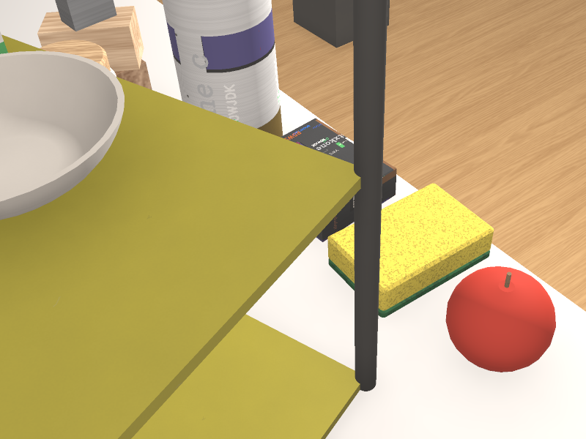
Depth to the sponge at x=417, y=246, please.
46.2 cm.
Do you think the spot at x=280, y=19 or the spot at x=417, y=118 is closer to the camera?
The spot at x=417, y=118.
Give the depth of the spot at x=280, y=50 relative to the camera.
246.3 cm.
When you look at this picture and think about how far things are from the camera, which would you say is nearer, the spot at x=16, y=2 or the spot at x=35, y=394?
The spot at x=35, y=394.
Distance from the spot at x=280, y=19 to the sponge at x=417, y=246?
229.6 cm.
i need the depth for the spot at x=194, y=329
25.3 cm.
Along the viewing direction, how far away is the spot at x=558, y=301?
45.7 cm.
